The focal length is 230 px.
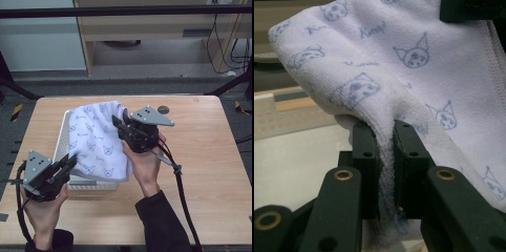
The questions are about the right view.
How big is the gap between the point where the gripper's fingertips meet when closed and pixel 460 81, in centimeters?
10.8

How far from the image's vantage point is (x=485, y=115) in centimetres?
18.7

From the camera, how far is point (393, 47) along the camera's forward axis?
19.0 centimetres

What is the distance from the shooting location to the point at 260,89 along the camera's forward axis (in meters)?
1.531

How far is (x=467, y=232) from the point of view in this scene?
5.1cm

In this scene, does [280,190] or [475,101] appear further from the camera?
[280,190]

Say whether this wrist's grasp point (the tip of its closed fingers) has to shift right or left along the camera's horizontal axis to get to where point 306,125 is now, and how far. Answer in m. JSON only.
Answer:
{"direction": "left", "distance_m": 0.138}

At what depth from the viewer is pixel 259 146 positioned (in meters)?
0.378

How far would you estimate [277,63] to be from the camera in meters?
1.860

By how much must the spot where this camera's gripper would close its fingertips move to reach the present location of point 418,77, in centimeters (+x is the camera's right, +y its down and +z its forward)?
(3.1, -4.6, 6.8)

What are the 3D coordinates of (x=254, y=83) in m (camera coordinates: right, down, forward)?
(-0.918, -0.312, 1.583)

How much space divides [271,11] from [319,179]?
1.237m

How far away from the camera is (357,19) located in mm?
192

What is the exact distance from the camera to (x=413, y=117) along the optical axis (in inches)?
4.59

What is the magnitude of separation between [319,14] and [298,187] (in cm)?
24.4

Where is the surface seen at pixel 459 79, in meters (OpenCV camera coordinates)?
(0.063, -0.037, 0.189)

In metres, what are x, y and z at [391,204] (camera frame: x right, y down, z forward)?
(0.004, 0.031, 0.092)

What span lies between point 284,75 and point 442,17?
5.730 feet

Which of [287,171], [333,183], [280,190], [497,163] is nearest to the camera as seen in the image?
[333,183]

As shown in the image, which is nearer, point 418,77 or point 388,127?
point 388,127

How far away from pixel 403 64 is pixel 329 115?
10.86 inches

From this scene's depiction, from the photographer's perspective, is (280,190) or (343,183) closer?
(343,183)

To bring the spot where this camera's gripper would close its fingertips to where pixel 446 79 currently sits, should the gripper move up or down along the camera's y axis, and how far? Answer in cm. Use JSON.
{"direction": "up", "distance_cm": 4.5}

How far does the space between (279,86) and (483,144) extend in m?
1.655

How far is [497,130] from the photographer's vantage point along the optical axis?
7.24 inches

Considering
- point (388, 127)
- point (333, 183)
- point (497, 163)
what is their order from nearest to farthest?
1. point (333, 183)
2. point (388, 127)
3. point (497, 163)
